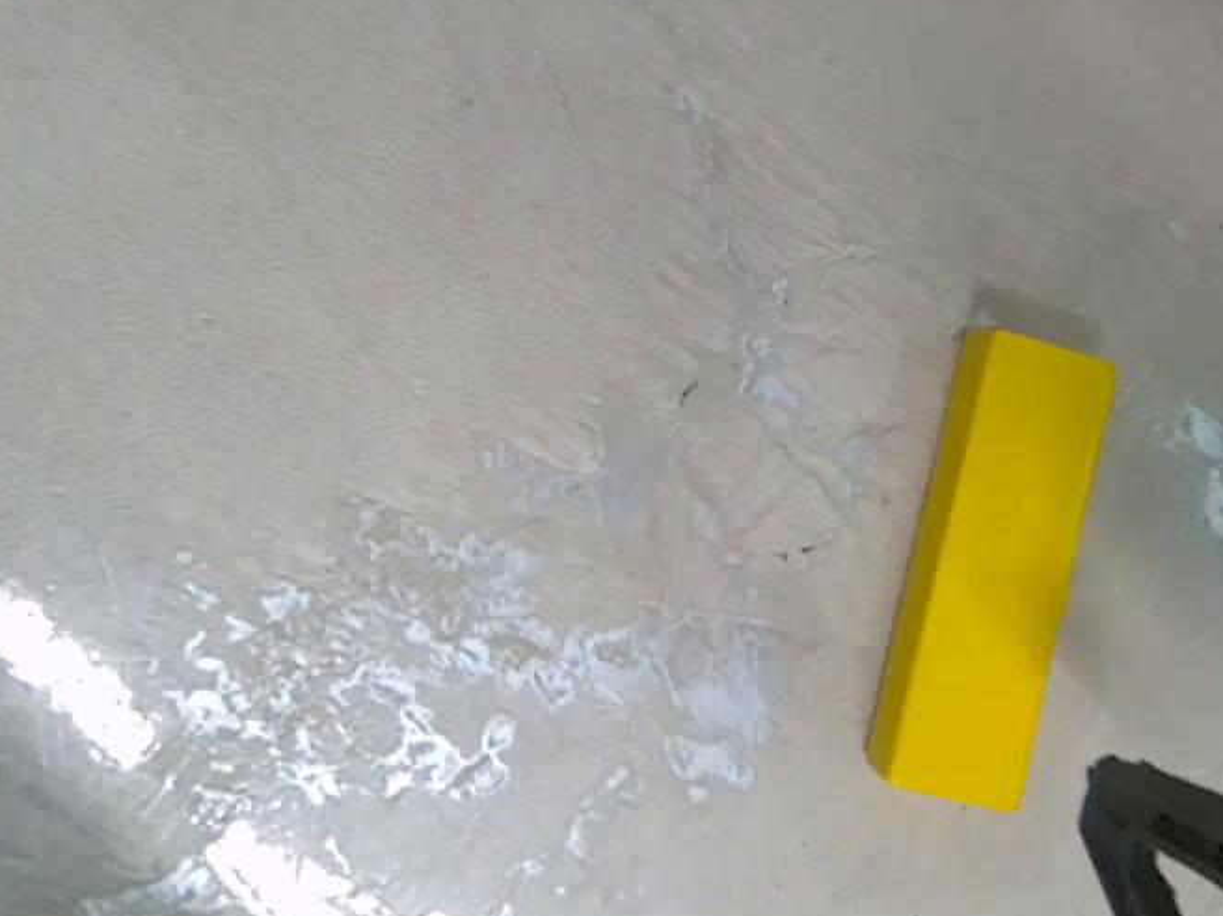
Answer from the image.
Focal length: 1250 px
For the yellow plank @ (x=1024, y=419), the width is 3.4 cm.
Along the camera's viewing axis, the yellow plank @ (x=1024, y=419) is 25.6 cm out.
